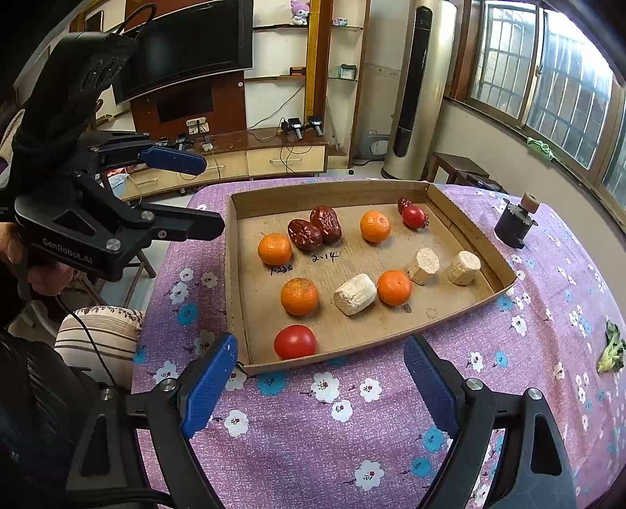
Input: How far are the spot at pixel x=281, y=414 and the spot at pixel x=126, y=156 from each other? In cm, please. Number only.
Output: 23.1
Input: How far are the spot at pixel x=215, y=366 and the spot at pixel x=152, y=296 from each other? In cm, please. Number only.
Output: 18.7
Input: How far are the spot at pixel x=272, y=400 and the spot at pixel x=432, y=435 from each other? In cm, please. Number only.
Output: 13.3
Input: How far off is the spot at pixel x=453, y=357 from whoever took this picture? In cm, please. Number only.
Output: 19.2
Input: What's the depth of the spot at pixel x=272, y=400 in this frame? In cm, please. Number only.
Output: 16.3
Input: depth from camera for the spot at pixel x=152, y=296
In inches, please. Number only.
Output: 8.4
